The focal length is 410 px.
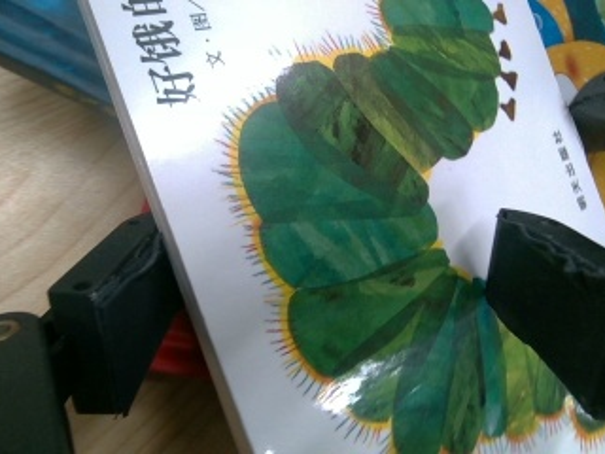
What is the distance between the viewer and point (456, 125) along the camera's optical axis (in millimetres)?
105

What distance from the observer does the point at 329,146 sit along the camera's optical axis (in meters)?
0.079

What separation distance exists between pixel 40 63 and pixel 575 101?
145 mm

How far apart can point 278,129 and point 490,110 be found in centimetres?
6.8

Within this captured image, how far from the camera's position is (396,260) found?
83 mm

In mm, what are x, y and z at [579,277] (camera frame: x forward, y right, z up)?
(66, 44, -8)

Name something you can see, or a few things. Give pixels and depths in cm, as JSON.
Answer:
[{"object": "green caterpillar", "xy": [345, 190], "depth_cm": 8.0}]

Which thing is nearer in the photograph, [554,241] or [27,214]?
[554,241]

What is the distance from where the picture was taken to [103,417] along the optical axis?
10.1 centimetres

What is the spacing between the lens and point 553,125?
0.407 ft

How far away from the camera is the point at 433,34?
0.097 m

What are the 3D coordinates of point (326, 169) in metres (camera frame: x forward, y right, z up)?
(0.078, 0.004, 0.011)

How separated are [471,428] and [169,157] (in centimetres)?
8.2

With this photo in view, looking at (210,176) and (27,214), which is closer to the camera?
(210,176)

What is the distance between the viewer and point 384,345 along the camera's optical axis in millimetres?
79

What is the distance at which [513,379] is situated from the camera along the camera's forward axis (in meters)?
0.093

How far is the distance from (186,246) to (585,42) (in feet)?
0.591
